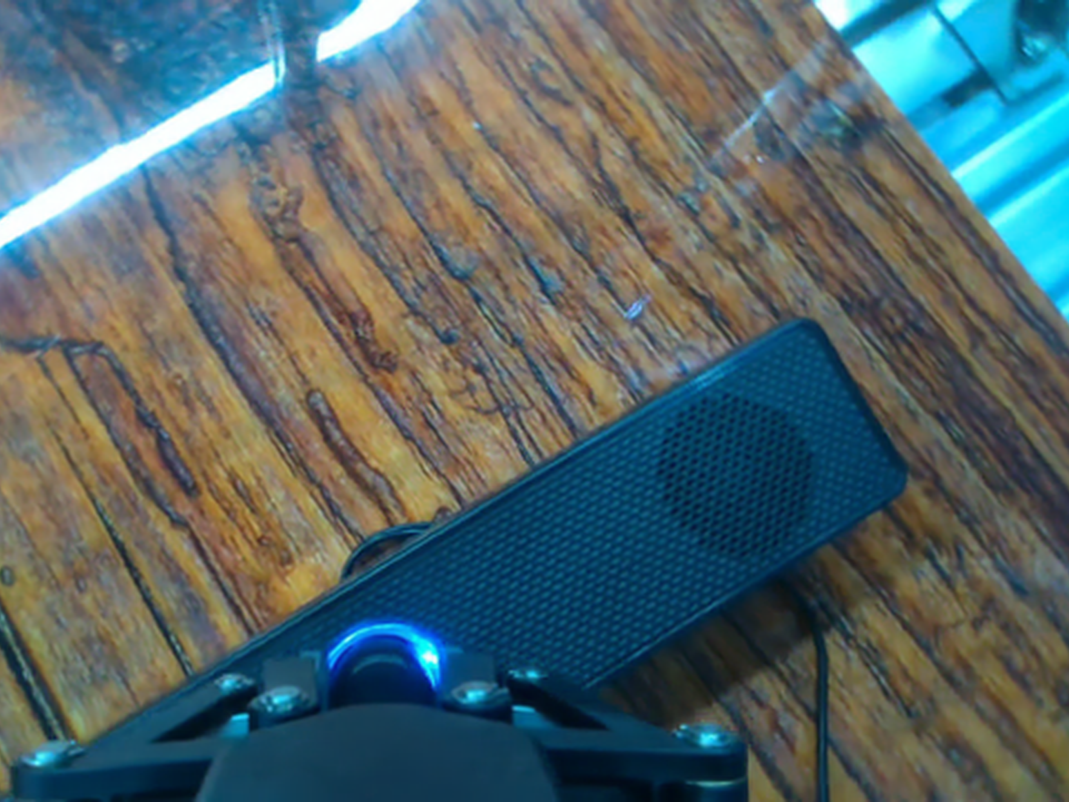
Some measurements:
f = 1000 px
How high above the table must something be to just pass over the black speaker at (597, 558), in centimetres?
6.3cm

